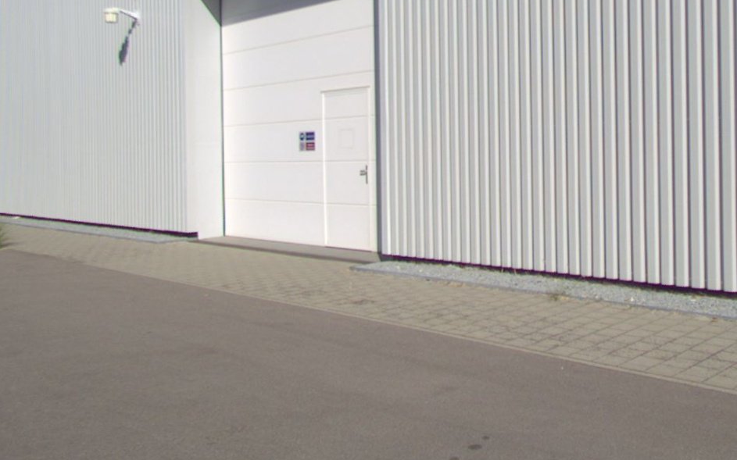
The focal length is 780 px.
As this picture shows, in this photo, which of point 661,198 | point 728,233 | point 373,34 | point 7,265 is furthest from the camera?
point 7,265

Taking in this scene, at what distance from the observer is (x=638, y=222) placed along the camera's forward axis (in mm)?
7007

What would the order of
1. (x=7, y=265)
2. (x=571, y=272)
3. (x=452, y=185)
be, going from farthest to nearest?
(x=7, y=265)
(x=452, y=185)
(x=571, y=272)

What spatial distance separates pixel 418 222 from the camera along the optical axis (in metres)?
9.27

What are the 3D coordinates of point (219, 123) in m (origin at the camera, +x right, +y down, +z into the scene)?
(-2.52, -1.80, 13.88)

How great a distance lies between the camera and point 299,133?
40.1ft

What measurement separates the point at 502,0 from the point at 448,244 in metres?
2.73

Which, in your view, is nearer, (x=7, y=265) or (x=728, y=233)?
(x=728, y=233)

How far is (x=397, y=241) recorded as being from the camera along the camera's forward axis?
31.4 feet

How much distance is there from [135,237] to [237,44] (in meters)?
3.85

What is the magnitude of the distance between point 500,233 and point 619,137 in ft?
5.86

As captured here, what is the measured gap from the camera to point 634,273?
23.3ft

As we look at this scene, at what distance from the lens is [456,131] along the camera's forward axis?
868 cm

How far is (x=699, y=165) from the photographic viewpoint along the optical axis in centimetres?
645

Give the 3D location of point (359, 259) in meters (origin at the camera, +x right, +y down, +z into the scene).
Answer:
(-0.08, 0.38, 10.75)

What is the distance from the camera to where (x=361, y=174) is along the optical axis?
11.1 meters

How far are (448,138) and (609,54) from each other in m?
2.28

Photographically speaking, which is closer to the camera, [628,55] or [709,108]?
[709,108]

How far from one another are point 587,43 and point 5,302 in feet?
21.5

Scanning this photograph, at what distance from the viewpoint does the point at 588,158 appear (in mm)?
7341

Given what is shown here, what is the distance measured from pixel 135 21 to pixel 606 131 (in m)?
10.3

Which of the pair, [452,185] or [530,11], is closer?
[530,11]

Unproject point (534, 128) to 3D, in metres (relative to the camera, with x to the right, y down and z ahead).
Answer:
(1.71, -1.01, 7.84)
